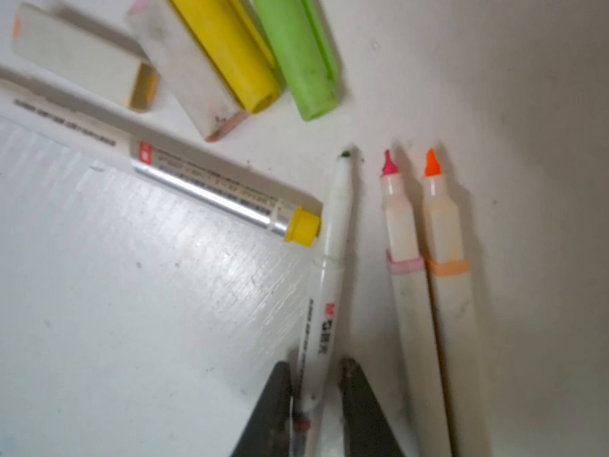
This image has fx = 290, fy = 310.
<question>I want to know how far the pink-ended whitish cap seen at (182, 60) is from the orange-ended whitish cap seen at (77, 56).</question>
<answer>Approximately 3 cm.</answer>
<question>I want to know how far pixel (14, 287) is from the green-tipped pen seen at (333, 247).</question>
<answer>Approximately 11 cm.</answer>
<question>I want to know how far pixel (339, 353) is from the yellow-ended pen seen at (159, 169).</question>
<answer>Approximately 8 cm.</answer>
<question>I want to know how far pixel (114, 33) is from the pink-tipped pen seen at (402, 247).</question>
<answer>Approximately 10 cm.</answer>
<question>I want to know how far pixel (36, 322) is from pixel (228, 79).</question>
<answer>Approximately 10 cm.</answer>
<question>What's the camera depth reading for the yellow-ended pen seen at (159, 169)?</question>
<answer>Approximately 8 cm.</answer>
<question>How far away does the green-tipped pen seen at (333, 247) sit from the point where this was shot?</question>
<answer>Approximately 8 cm.</answer>
